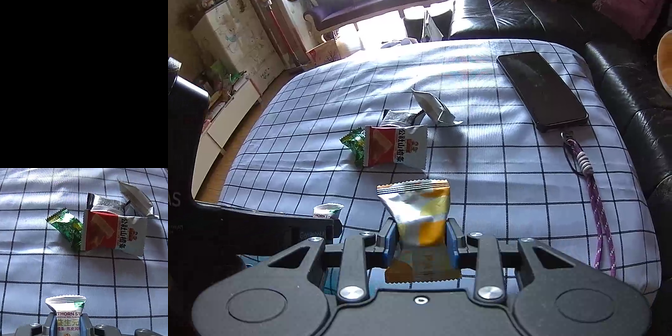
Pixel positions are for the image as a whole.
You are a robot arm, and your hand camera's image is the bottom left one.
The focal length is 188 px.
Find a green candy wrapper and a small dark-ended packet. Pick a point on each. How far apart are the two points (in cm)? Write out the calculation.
Green candy wrapper: pixel (67, 227), depth ≈ 21.9 cm
Small dark-ended packet: pixel (106, 203), depth ≈ 22.6 cm
Gap across the image ≈ 6.0 cm
Depth gap = 22.6 - 21.9 = 0.7 cm
Straight-line distance = √(gap across the image² + depth gap²) = √(6.0² + 0.7²) = 6.0 cm
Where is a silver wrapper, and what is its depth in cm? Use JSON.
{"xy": [135, 198], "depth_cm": 23.4}
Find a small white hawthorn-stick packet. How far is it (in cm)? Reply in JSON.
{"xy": [67, 328], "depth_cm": 13.2}
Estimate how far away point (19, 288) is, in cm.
20.3
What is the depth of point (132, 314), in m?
0.196
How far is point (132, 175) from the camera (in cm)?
28.3
